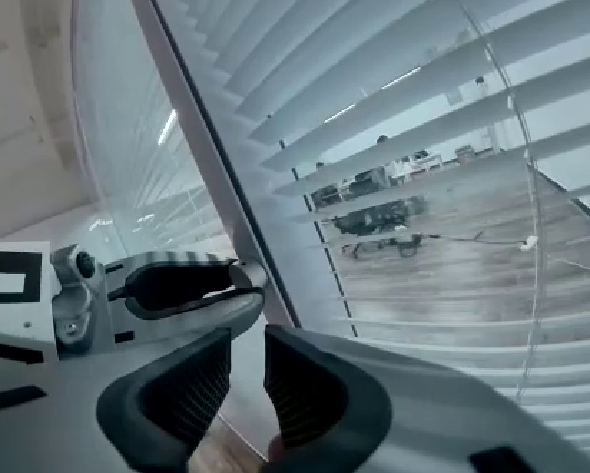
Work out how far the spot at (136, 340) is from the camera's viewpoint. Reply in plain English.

Depth: 10.0 cm.

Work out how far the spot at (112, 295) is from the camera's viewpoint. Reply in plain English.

Depth: 11.8 cm.

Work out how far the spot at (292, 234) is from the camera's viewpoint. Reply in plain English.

Depth: 16.8 cm.

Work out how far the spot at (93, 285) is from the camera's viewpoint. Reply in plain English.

Depth: 10.6 cm.

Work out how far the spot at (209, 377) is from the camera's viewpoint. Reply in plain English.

Depth: 8.1 cm.

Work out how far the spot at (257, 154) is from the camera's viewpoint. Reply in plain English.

Depth: 14.9 cm.

